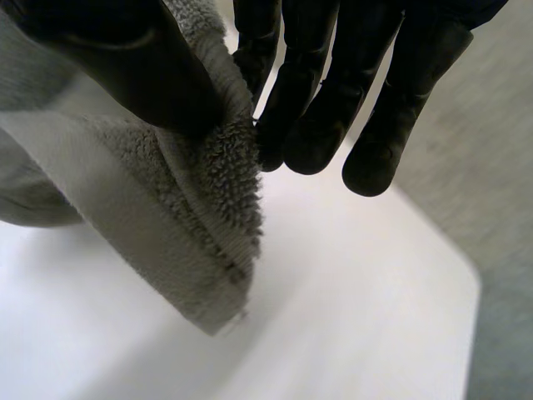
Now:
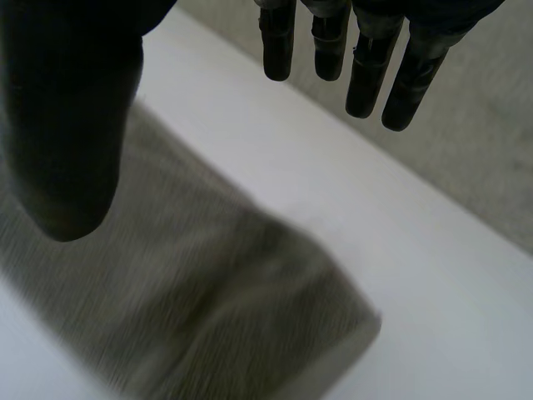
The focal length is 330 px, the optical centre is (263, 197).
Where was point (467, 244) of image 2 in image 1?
[376, 212]
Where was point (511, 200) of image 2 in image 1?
[425, 176]
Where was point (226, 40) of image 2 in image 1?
out of view
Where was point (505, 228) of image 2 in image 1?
[417, 200]
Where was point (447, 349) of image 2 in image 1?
[321, 295]
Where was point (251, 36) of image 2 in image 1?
out of view
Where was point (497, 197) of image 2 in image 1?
[414, 173]
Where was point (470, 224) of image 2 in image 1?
[387, 194]
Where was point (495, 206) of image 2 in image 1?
[412, 180]
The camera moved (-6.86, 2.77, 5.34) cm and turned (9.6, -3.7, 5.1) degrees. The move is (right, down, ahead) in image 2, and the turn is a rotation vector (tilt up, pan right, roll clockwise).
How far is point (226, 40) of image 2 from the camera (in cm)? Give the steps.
In image 1: out of view, so can't triangulate
Depth ≈ 76.5 cm
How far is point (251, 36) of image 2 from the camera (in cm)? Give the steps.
In image 1: out of view, so can't triangulate
Depth ≈ 72.8 cm
